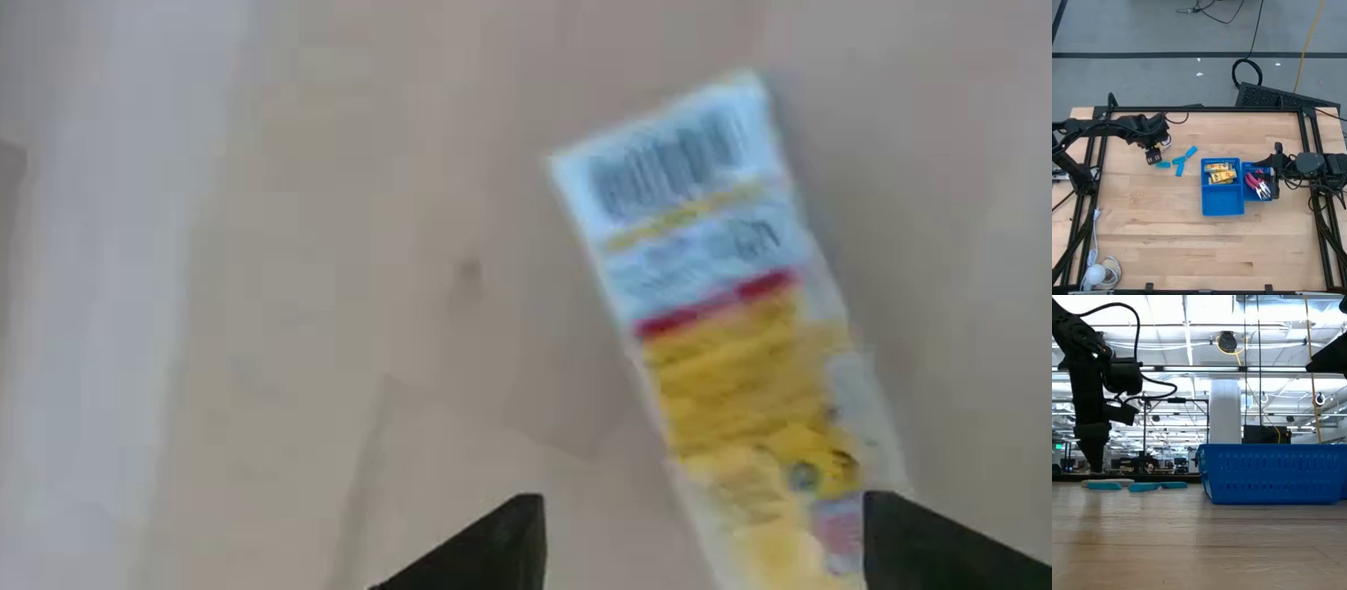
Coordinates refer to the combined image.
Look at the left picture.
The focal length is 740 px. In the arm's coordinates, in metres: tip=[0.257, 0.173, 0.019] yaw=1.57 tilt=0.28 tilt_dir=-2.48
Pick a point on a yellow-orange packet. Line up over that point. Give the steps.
Yellow-orange packet: pixel (727, 362)
Where the gripper would land: (706, 486)
Error right in the picture ≈ 0.003 m
Error up in the picture ≈ 0.022 m
Picture right, in the arm's axes = (cos(yaw), sin(yaw)) = (cos(1.57), sin(1.57)) = (0.001, 1.000)
Picture up, in the arm's axes = (-sin(yaw), cos(yaw)) = (-1.000, 0.001)
Move = error right × picture right + error up × picture up = 0.003 × (0.001, 1.000) + 0.022 × (-1.000, 0.001) = (-0.022, 0.003) m
Goal = tip + move = (0.257, 0.173) + (-0.022, 0.003) = (0.235, 0.176) m
Length of the move = √((-0.022)² + 0.003²) = 0.022 m
Already lined up (within 0.02 m)? 0.022 ≥ 0.02, so no
